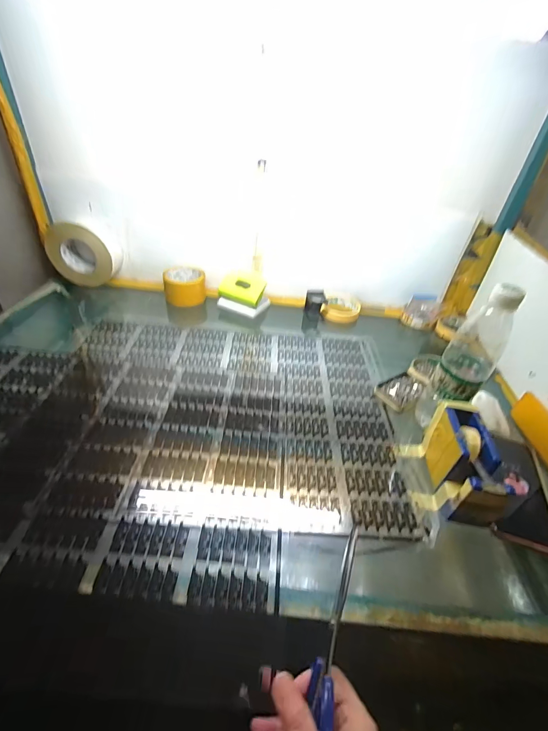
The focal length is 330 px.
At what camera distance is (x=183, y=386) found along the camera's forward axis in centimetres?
53.8

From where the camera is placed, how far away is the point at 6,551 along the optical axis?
33.1 cm

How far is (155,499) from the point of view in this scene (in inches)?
15.06

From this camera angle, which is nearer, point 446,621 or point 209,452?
point 446,621

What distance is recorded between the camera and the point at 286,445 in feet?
1.511

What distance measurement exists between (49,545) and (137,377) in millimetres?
263

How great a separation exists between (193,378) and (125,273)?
0.417 m

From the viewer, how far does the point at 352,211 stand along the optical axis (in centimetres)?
80.9

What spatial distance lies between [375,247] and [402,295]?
136mm

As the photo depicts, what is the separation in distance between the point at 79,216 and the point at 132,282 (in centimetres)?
17.3

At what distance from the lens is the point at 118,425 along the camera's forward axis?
1.514ft

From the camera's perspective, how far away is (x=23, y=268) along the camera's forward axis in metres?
0.937

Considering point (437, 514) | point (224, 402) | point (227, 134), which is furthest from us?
point (227, 134)

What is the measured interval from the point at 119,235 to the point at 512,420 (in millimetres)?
863

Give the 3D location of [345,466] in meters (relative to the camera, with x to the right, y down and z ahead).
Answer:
(0.096, 0.134, 0.443)

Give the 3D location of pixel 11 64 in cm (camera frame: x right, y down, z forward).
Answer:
(-45.8, -52.6, 58.0)

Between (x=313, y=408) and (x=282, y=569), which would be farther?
(x=313, y=408)

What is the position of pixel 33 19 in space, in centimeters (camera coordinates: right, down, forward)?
(-39.5, -56.8, 54.4)

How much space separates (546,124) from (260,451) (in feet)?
2.479

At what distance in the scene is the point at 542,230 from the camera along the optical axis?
0.815 meters

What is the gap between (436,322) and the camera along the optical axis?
0.761 m

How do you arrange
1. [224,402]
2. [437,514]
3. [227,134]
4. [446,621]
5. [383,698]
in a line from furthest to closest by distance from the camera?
[383,698] → [227,134] → [224,402] → [437,514] → [446,621]
